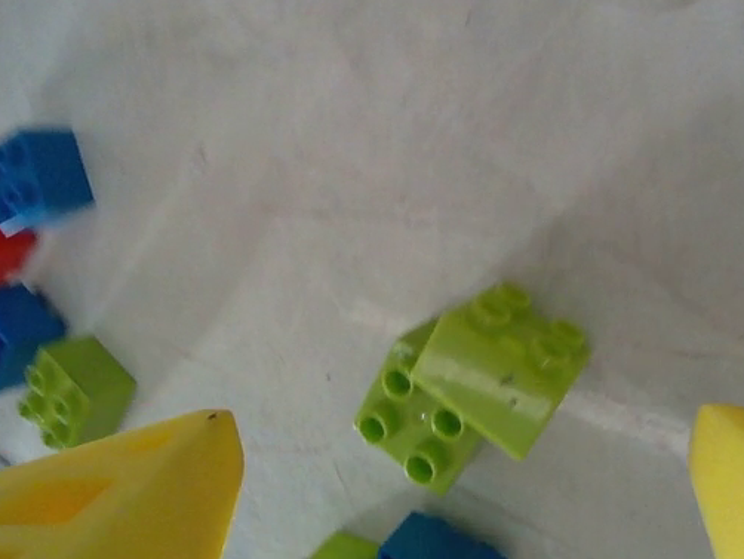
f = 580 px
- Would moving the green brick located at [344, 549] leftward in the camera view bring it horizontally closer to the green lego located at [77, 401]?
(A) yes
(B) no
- A
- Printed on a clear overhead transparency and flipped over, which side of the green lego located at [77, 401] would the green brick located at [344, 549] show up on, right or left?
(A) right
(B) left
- B
